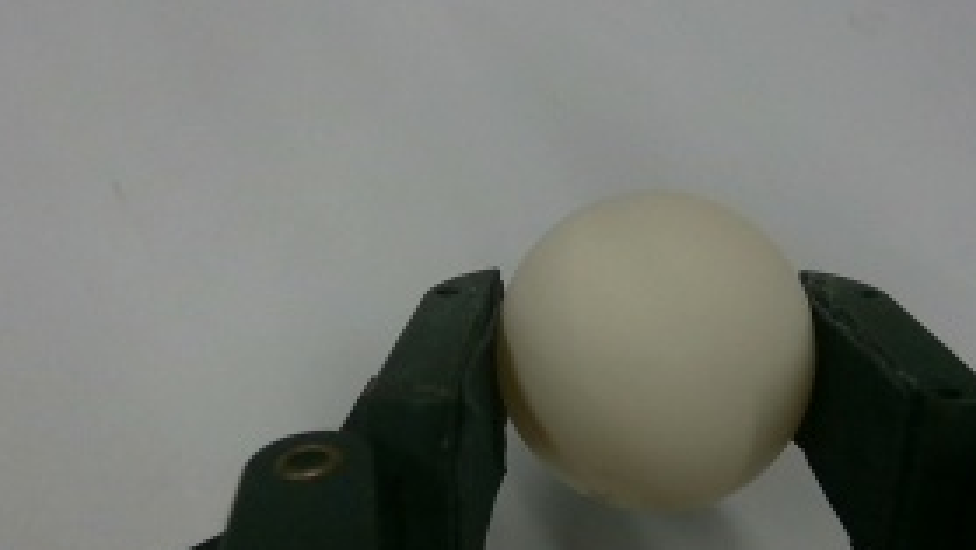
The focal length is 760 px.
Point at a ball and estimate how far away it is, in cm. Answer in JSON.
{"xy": [655, 348], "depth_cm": 7.9}
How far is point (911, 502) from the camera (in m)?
0.073
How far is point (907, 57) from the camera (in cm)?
17.1
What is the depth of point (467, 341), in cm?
8.3
